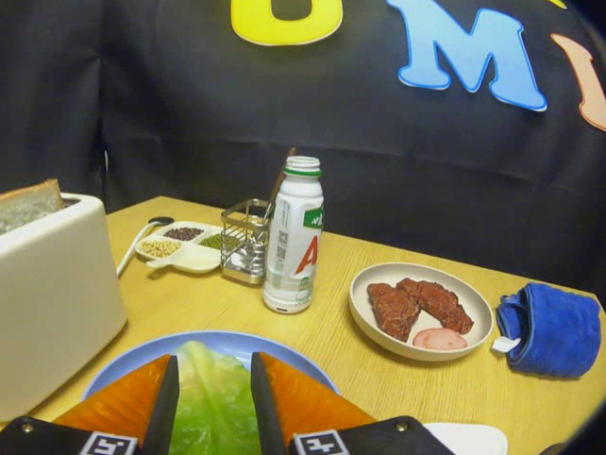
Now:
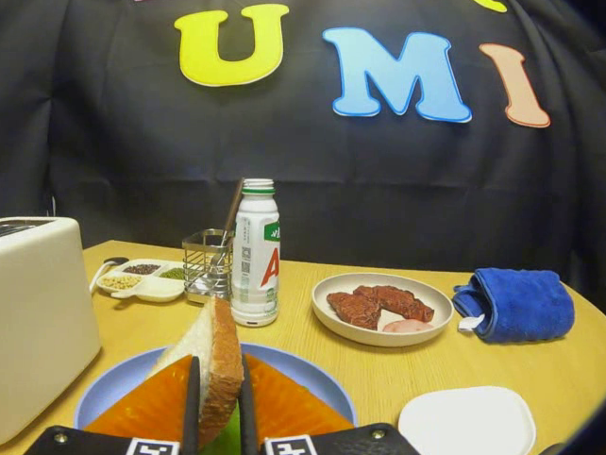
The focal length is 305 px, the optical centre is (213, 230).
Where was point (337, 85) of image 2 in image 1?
[403, 52]
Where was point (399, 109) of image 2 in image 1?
[471, 85]
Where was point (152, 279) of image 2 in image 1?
[191, 247]
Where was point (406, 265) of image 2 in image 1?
[460, 257]
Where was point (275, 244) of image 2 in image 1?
[315, 232]
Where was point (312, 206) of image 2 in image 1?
[369, 179]
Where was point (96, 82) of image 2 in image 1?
[146, 39]
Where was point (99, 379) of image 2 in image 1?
[116, 359]
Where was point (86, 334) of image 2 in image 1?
[110, 313]
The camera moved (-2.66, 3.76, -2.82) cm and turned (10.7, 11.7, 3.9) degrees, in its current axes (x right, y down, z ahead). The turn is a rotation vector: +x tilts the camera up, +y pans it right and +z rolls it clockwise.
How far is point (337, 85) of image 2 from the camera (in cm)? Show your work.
In image 1: (403, 52)
Lens distortion: too large to triangulate
Depth ≈ 60.4 cm
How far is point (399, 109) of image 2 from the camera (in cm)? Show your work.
In image 1: (471, 85)
Lens distortion: too large to triangulate
Depth ≈ 56.4 cm
